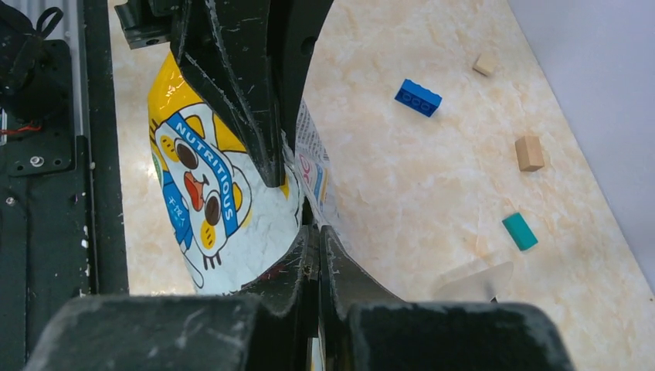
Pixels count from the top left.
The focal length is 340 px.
**Question:** Let me know whether the spot at (x=554, y=52) is farther from the camera than 30 inches.
a) Yes
b) No
**Answer:** b

**Question:** I need to know if the spot at (x=27, y=109) is closer than 8 inches to the camera.
a) No
b) Yes
**Answer:** a

**Question:** From the camera, how far is the spot at (x=38, y=100)?
a) 9.7 inches
b) 15.8 inches
c) 3.6 inches
d) 5.9 inches
**Answer:** b

**Question:** How far is it from the spot at (x=534, y=291) over to the spot at (x=25, y=175)?
a) 26.9 inches
b) 5.0 inches
c) 8.7 inches
d) 15.3 inches
**Answer:** a

**Question:** What's farther from the viewpoint: the spot at (x=219, y=96) or the spot at (x=25, y=175)?
a) the spot at (x=219, y=96)
b) the spot at (x=25, y=175)
**Answer:** b

